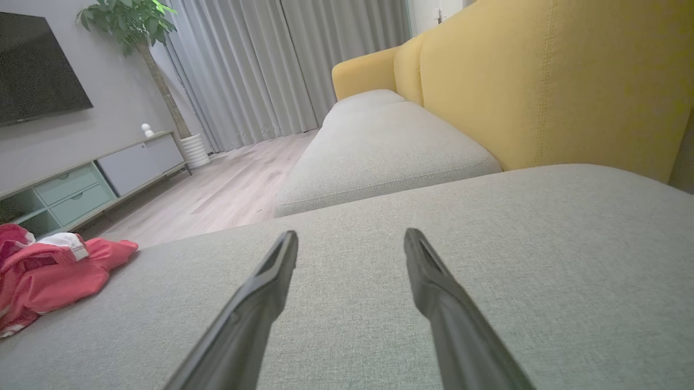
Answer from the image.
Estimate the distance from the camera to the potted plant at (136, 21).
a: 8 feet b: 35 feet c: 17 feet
a: 8 feet
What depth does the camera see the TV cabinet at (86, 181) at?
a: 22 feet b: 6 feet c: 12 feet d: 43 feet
b: 6 feet
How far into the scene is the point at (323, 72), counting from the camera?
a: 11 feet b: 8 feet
a: 11 feet
